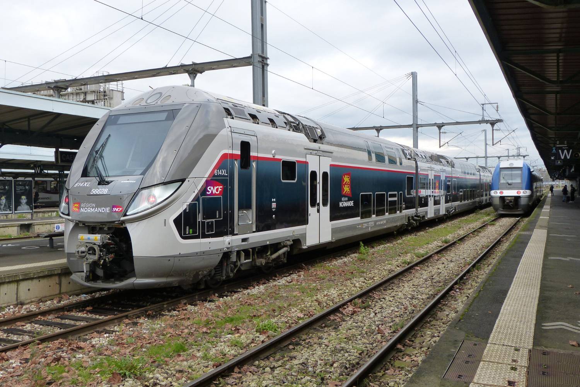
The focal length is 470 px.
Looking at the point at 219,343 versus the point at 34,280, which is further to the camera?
the point at 34,280

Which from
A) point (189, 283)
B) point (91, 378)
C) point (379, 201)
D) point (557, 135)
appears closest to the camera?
point (91, 378)

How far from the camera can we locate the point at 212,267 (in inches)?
318

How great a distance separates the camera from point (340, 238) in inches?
501

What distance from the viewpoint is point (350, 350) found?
5.94 metres

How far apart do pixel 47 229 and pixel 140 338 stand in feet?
52.2

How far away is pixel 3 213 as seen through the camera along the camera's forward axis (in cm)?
1441

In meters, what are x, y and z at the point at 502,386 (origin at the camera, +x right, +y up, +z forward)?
(2.05, -1.86, 4.52)

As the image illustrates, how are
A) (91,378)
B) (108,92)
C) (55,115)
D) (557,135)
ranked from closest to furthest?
(91,378)
(55,115)
(557,135)
(108,92)

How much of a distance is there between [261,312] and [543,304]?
459 centimetres

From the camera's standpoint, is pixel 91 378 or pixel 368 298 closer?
pixel 91 378

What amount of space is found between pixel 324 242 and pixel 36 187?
33.4 m

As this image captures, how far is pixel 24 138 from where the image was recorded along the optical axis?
14.1m

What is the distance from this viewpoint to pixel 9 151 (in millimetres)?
26812

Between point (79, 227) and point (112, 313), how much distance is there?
5.13 ft

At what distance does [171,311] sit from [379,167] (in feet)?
31.3

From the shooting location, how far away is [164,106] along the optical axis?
814cm

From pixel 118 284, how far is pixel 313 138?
5822mm

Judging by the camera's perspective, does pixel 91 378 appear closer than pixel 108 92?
Yes

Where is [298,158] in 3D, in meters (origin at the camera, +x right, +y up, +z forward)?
(0.19, 0.78, 10.39)

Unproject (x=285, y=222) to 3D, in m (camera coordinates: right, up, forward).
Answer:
(-0.09, -0.61, 9.99)

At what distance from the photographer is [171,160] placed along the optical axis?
732cm

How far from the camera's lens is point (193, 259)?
7582 mm
